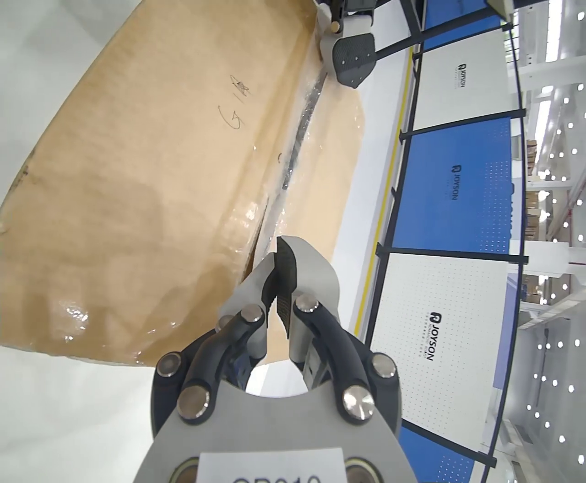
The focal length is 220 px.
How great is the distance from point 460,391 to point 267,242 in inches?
89.75

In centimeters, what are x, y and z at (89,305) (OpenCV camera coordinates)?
(-9.0, 2.8, 10.4)

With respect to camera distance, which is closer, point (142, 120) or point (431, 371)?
point (142, 120)

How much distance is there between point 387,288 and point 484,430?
1232 mm

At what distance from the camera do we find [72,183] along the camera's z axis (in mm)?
95

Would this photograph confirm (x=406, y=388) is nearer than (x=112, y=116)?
No

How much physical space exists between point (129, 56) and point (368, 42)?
0.202 metres

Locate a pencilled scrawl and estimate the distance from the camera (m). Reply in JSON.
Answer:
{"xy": [234, 105], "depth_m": 0.142}

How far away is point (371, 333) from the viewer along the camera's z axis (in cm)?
216.5

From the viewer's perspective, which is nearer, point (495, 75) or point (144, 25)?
point (144, 25)

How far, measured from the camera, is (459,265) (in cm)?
187.5

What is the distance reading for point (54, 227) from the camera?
0.093 metres

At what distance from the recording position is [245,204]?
0.509ft

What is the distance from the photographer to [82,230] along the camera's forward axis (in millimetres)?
100

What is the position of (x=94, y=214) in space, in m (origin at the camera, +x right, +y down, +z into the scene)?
(-0.087, -0.015, 0.102)

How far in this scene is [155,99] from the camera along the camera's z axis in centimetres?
11.4

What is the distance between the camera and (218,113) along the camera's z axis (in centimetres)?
13.6

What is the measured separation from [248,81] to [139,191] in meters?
0.105
